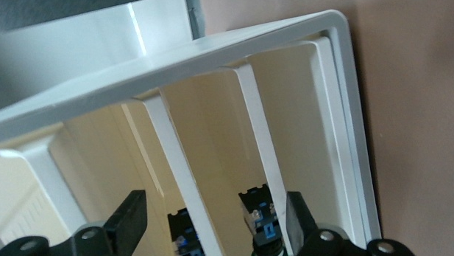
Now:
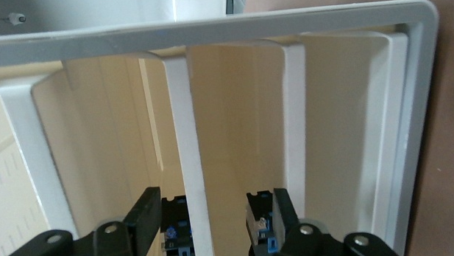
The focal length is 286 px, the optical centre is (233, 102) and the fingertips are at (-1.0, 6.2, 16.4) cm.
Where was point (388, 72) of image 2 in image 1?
[322, 68]
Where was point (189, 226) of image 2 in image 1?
[194, 231]
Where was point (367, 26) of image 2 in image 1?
[296, 39]
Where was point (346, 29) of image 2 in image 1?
[278, 45]
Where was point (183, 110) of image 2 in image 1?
[166, 137]
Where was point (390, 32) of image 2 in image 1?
[316, 38]
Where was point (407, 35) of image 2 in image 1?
[328, 37]
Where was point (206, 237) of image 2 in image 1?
[209, 235]
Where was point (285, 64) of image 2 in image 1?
[239, 82]
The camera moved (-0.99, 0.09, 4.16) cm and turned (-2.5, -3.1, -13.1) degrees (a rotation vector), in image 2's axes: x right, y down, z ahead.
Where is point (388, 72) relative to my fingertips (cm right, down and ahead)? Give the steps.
Match in image 1: (322, 68)
Lens distortion: small
Corrected for the turn = (322, 68) rotated by (2.5, 3.1, 13.1) degrees = (347, 78)
Shift in x = 347 − 388 = -41 px
Pixels from centre = 347 − 233 = 114 px
Depth = (focal length × move right − pixels from centre × move ahead) ÷ shift = (286 × (-0.99) − 114 × 4.16) ÷ (-41) = (-283.14 − 474.24) ÷ (-41) = -757.38 ÷ (-41) = 18.5 cm
Right of the camera = (x − centre x) × depth ÷ focal length = (388 − 233) × 18.5 ÷ 286 = 10.0 cm
Down from the camera = (y − centre y) × depth ÷ focal length = (72 − 102) × 18.5 ÷ 286 = -1.9 cm
From the fingertips = (right, down, depth) − fingertips = (10.0, -1.9, 18.5) − (-1.0, 6.2, 16.4) = (11.0, -8.1, 2.1) cm
Between the fingers? no
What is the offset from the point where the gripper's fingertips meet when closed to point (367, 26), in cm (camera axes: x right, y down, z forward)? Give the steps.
Match in image 1: (296, 39)
Lens distortion: small
Corrected for the turn = (296, 39) rotated by (2.5, 3.1, 13.1) degrees = (327, 43)
Shift in x = 327 − 367 = -40 px
Pixels from centre = 327 − 233 = 94 px
Depth = (focal length × move right − pixels from centre × move ahead) ÷ shift = (286 × (-0.99) − 94 × 4.16) ÷ (-40) = (-283.14 − 391.04) ÷ (-40) = -674.18 ÷ (-40) = 16.9 cm
Right of the camera = (x − centre x) × depth ÷ focal length = (367 − 233) × 16.9 ÷ 286 = 7.9 cm
Down from the camera = (y − centre y) × depth ÷ focal length = (26 − 102) × 16.9 ÷ 286 = -4.5 cm
From the fingertips = (right, down, depth) − fingertips = (7.9, -4.5, 16.9) − (-1.0, 6.2, 16.4) = (8.9, -10.7, 0.5) cm
Between the fingers? no
